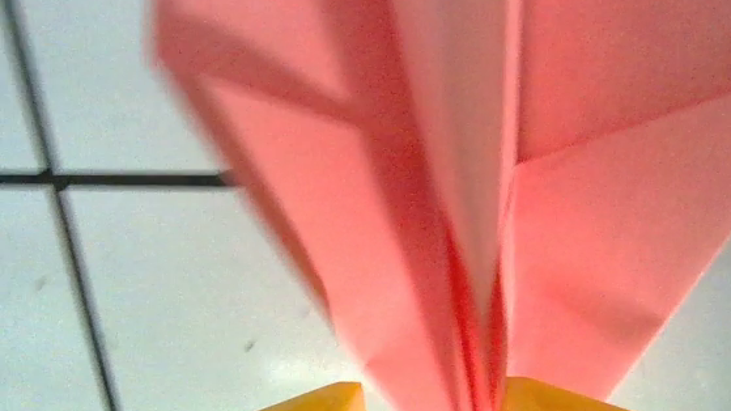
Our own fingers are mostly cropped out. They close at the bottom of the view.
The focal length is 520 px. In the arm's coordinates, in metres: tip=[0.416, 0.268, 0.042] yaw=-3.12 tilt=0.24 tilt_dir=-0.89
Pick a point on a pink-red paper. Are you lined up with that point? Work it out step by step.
Pink-red paper: pixel (501, 115)
Spot straight below the gripper: (444, 339)
Gap right in the picture ≈ 0.012 m
Gap up in the picture ≈ 0.050 m
Picture right, in the arm's axes = (cos(yaw), sin(yaw)) = (cos(-3.12), sin(-3.12)) = (-1.000, -0.022)
Picture up, in the arm's axes = (-sin(yaw), cos(yaw)) = (0.022, -1.000)
Move = gap right × picture right + gap up × picture up = 0.012 × (-1.000, -0.022) + 0.050 × (0.022, -1.000) = (-0.011, -0.050) m
Goal = tip + move = (0.416, 0.268) + (-0.011, -0.050) = (0.405, 0.218) m
Length of the move = √((-0.011)² + (-0.050)²) = 0.051 m
Lined up (within 0.02 m)? 0.051 ≥ 0.02, so no
